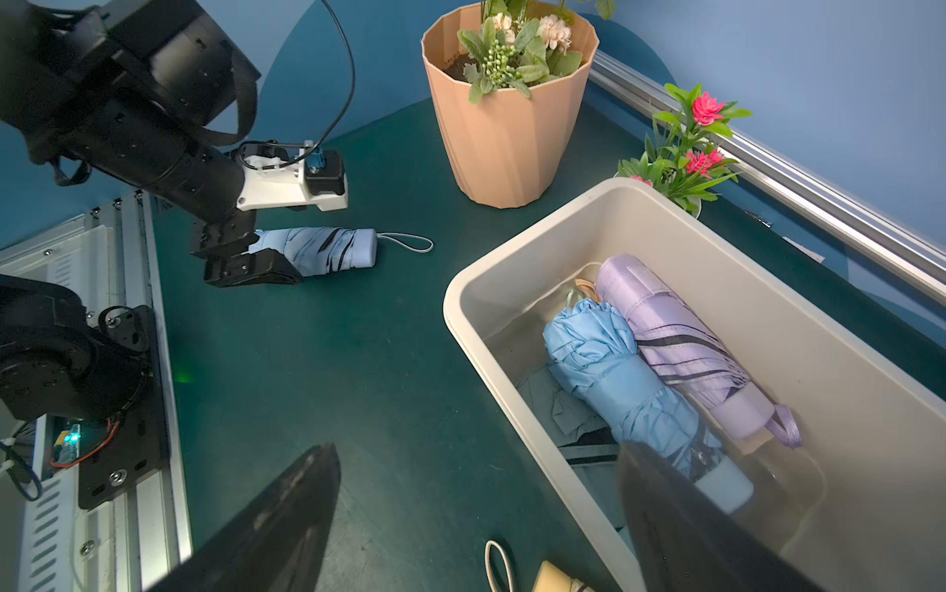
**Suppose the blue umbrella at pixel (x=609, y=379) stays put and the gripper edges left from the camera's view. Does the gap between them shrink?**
no

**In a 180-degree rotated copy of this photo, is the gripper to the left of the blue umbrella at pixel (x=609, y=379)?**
no

